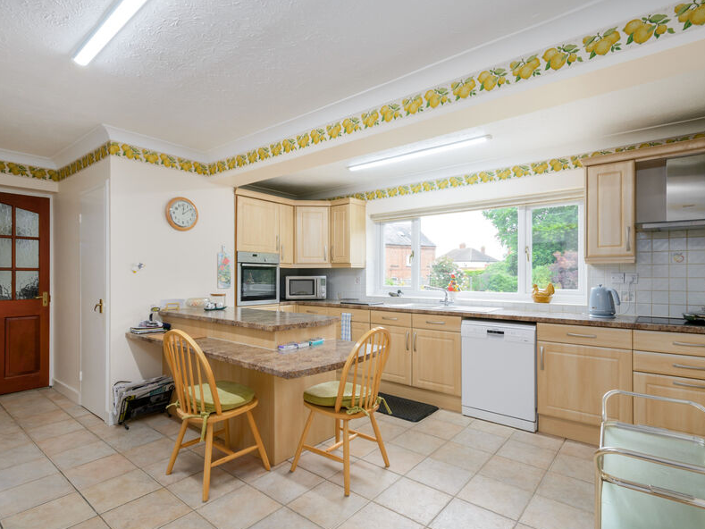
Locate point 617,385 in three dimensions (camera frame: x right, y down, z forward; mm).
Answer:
(1902, 871, 2840)

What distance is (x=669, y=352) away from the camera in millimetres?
2672

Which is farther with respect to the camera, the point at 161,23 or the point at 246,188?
the point at 246,188

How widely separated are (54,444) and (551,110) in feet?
14.3

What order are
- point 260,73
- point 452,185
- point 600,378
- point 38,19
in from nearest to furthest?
point 38,19
point 260,73
point 600,378
point 452,185

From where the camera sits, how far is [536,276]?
3.96 m

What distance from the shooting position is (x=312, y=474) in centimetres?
245

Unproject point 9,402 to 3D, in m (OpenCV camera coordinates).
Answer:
(-3.35, 1.35, 3.73)

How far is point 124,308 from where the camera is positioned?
11.1 ft

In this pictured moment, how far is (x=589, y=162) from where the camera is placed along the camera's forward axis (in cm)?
324

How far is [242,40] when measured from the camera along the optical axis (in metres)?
2.07

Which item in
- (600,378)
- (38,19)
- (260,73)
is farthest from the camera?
(600,378)

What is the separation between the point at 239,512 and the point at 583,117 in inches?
136

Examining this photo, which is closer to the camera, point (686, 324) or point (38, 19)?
point (38, 19)

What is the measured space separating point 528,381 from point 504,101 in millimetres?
2194

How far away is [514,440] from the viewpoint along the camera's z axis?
3046mm

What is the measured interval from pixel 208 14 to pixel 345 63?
2.54ft

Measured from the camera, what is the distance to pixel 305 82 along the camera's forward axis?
252 cm

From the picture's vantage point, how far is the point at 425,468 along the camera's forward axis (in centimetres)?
256

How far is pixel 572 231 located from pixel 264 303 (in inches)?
131

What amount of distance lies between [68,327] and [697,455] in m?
4.94

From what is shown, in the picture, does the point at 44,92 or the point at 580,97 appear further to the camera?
the point at 44,92

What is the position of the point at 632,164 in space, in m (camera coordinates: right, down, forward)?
(2.16, -0.77, 3.09)
